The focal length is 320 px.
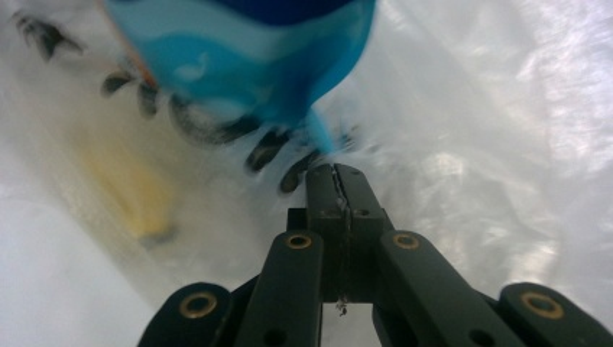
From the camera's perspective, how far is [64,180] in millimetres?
147

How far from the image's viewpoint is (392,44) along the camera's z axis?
16.8cm

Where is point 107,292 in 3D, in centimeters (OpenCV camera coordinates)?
(-7.8, 4.7, 12.3)

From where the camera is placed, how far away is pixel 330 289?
0.080 metres

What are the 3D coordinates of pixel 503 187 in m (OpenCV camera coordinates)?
(0.081, 0.006, 0.129)

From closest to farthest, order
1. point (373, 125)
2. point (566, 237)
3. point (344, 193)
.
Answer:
point (344, 193) → point (566, 237) → point (373, 125)

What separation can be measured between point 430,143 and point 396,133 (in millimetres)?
15

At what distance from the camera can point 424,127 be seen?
5.55 inches

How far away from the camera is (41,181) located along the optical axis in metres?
0.152

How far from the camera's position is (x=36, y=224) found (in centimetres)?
14.1

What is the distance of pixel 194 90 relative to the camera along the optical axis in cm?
8.0

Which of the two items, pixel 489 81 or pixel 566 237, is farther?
pixel 489 81

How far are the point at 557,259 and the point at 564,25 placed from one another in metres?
0.133

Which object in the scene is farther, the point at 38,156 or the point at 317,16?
the point at 38,156

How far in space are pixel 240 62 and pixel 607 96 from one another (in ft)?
0.548

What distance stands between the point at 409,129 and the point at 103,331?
0.485ft

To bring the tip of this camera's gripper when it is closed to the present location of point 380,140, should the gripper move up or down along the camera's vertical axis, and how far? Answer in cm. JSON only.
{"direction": "up", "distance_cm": 2.1}

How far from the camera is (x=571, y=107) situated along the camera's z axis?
14.1 centimetres

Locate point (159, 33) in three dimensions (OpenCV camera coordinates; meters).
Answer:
(-0.037, -0.035, 0.078)

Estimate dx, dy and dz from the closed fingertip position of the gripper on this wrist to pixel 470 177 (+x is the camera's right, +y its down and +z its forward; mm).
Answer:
(62, -5, 22)

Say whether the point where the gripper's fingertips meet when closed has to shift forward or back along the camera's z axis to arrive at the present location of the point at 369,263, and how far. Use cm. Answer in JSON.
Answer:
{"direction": "back", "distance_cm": 3.5}

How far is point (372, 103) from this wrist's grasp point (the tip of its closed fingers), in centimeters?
6.3

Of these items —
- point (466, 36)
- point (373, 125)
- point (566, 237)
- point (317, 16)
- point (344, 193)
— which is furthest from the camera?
point (466, 36)

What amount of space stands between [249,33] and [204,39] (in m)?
0.012

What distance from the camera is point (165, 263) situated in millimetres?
112

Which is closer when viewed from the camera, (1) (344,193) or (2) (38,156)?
(1) (344,193)
